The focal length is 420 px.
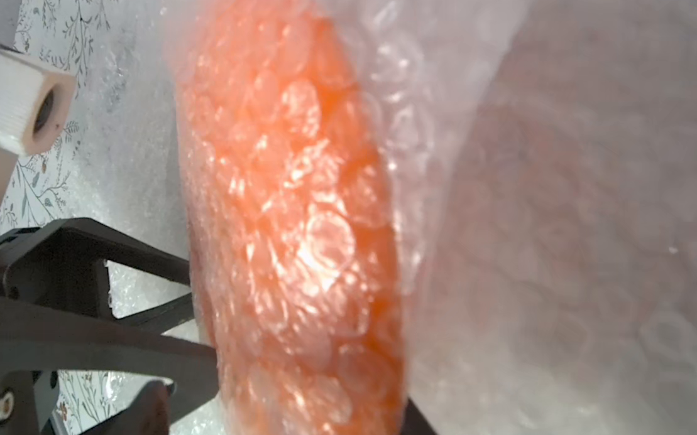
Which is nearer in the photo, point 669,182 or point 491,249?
point 669,182

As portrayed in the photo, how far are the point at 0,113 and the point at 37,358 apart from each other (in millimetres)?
72

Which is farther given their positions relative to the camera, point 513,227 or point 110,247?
point 110,247

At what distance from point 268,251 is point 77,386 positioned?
308 mm

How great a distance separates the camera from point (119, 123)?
26.7 centimetres

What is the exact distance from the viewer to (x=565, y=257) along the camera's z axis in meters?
0.127

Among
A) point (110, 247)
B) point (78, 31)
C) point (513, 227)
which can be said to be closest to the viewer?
point (513, 227)

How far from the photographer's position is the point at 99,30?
0.284 meters

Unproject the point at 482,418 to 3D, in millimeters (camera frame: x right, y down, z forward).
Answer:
(38, 55, 142)

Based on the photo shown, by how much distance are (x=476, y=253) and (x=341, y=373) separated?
7.0 centimetres

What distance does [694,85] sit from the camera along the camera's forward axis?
0.365 ft

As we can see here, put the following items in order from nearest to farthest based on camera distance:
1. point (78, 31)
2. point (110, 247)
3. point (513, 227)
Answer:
point (513, 227) < point (110, 247) < point (78, 31)

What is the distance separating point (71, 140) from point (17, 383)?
27.4 centimetres

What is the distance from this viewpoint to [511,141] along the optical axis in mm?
133

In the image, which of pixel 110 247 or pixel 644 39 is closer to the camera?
pixel 644 39

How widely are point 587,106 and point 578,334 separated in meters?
0.056

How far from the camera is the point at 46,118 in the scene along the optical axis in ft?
0.422

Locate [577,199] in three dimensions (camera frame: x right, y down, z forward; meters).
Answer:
(0.059, -0.006, 0.125)

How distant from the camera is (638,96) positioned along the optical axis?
0.383 ft

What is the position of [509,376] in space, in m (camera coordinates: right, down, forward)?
(0.044, 0.042, 0.137)

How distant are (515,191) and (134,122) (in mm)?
232

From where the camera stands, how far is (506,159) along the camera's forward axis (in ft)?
0.438

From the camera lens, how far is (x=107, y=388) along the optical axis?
27.8 cm
